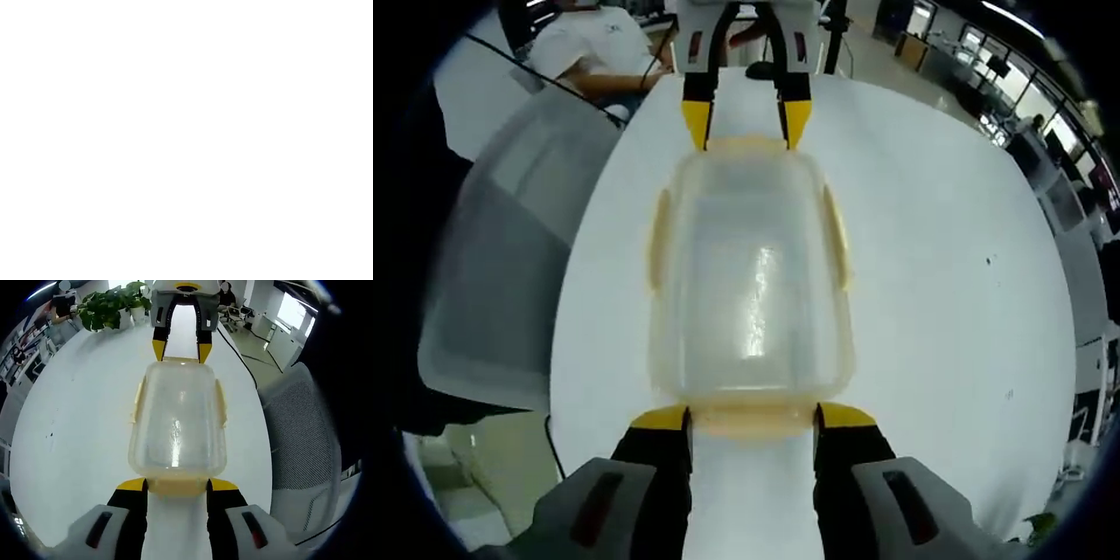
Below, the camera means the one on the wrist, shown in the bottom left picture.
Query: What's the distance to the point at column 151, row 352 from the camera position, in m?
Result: 0.350 m.
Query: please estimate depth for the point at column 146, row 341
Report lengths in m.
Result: 0.385 m.
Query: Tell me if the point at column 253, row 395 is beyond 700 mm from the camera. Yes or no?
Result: No.
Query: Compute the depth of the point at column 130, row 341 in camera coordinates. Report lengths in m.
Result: 0.391 m.
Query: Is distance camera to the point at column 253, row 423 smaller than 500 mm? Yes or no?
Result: Yes.
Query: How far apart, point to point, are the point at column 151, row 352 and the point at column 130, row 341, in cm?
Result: 15.4 cm.
